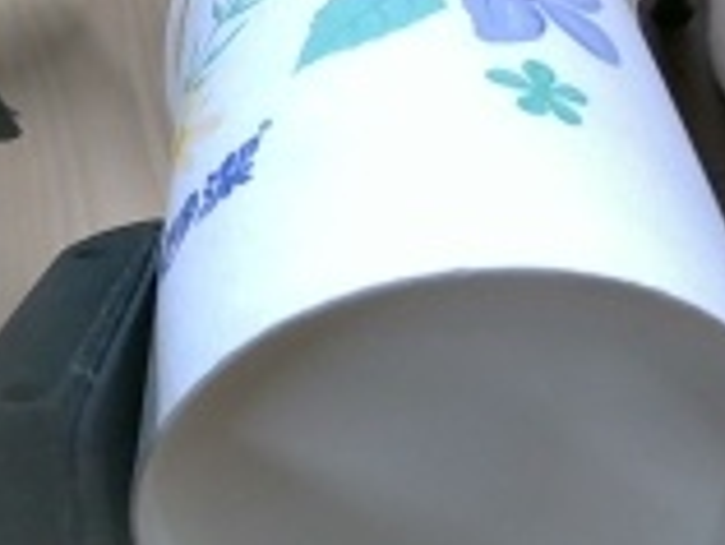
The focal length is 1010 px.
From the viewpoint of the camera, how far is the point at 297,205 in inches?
2.50

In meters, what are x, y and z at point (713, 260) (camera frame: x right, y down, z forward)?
(0.023, -0.001, 0.065)

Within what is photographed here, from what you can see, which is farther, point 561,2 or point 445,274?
point 561,2

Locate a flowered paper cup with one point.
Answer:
(459, 353)

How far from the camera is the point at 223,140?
2.96 inches

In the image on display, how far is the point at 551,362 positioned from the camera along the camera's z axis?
0.202 feet

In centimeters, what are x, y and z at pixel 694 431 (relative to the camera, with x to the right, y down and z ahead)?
(2.2, 1.0, 6.6)

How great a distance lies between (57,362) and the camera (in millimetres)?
63

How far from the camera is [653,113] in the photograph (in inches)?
3.04

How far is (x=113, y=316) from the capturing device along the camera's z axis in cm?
7.0

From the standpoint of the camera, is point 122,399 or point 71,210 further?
point 71,210

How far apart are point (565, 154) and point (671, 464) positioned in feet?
0.072

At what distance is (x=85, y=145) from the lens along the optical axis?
9.78 inches

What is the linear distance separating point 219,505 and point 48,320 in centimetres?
1.7

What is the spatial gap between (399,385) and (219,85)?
0.034 meters

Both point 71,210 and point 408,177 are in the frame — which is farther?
point 71,210

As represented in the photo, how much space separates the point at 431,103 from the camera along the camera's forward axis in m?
0.067
